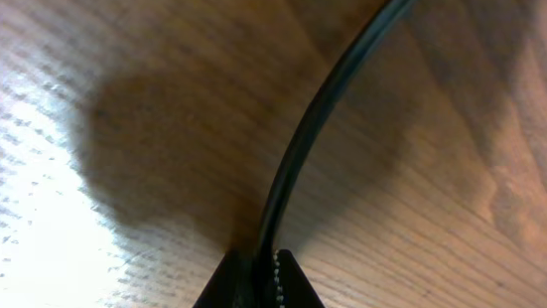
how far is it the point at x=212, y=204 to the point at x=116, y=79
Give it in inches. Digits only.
1.5
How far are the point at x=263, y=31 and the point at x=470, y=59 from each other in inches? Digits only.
2.3
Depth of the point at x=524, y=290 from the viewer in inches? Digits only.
6.0
